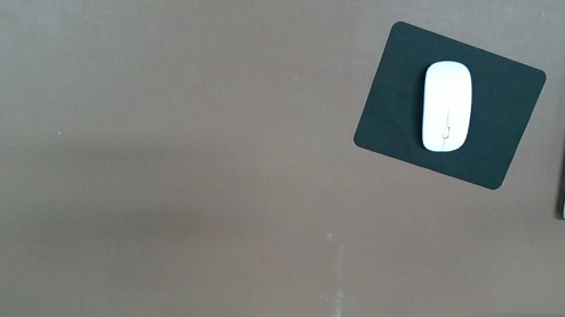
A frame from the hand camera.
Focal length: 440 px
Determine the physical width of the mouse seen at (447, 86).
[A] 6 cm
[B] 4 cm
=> A
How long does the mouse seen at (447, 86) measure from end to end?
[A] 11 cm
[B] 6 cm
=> A
